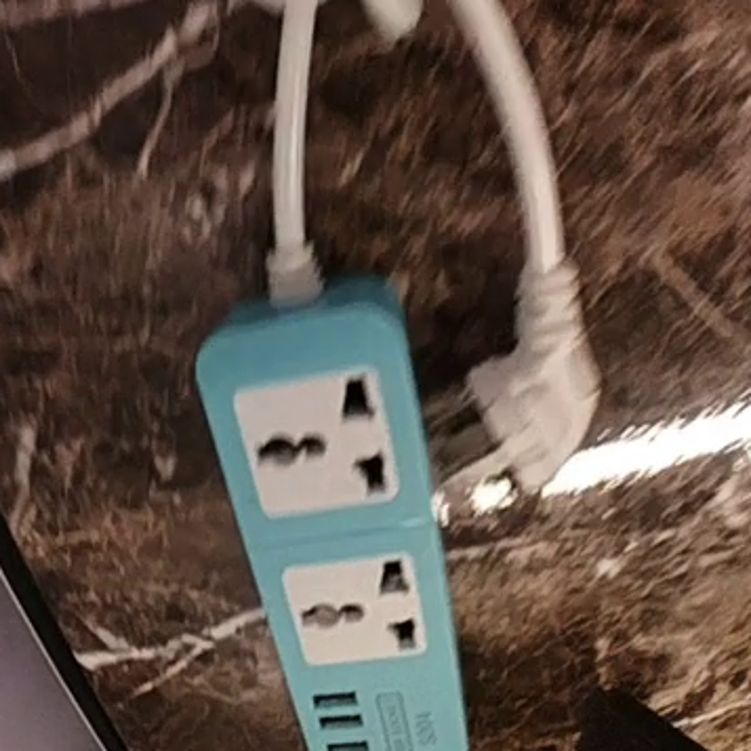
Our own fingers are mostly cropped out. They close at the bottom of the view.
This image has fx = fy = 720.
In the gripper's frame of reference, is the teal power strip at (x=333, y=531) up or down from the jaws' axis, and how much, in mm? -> down 22
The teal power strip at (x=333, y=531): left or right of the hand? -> right
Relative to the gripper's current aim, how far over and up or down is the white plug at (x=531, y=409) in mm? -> right 58 / up 13
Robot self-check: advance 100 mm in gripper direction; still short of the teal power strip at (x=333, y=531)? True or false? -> false
